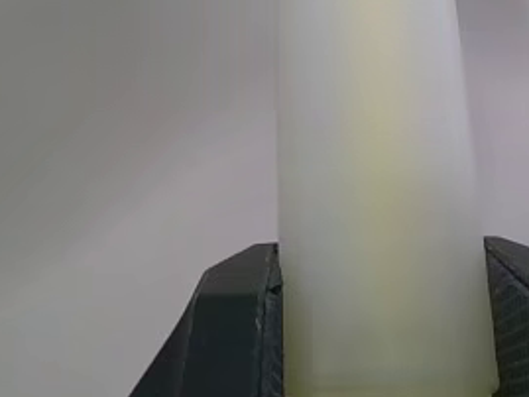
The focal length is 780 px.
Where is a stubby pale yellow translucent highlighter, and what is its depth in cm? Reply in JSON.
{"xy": [384, 272], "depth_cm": 8.7}
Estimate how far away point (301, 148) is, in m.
0.09
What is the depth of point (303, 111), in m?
0.10
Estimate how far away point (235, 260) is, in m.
0.09
